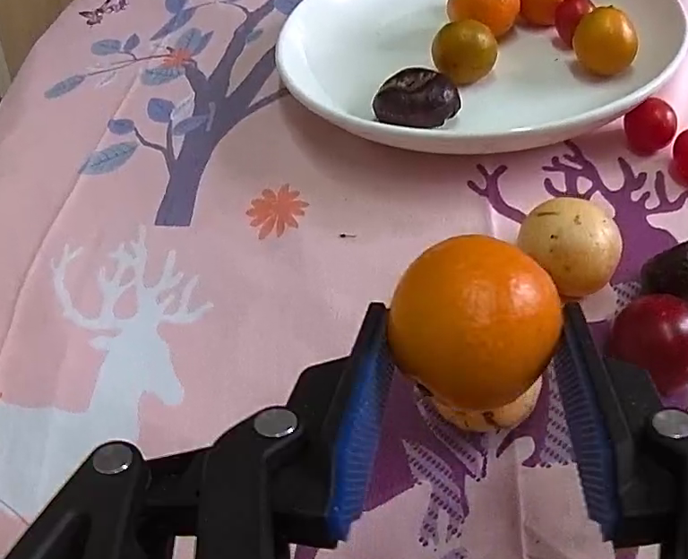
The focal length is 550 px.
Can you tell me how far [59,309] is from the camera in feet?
0.885

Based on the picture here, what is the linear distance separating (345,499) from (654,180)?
23.6cm

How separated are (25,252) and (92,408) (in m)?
0.126

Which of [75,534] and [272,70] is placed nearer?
[75,534]

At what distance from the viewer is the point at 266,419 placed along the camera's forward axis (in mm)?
84

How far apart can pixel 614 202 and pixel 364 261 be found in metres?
0.121

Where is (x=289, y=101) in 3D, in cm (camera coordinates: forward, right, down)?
(33.0, -3.6, -10.8)

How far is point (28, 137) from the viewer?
378 mm

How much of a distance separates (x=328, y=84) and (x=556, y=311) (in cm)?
24.6

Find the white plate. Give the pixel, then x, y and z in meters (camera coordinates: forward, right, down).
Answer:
(347, 34), at (0.348, -0.003, -0.164)

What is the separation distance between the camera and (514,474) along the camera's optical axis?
0.183m

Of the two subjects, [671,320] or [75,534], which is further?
[671,320]

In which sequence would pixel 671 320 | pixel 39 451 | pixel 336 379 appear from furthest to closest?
1. pixel 39 451
2. pixel 671 320
3. pixel 336 379

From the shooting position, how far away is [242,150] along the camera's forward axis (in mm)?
314

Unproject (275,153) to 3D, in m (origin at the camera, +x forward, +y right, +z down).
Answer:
(0.305, -0.040, -0.069)

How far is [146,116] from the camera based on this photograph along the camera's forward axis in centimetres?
35.8

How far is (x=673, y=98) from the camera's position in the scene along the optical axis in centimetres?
26.6

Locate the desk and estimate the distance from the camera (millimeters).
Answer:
[141,222], 297 millimeters

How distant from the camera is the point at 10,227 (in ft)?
1.039
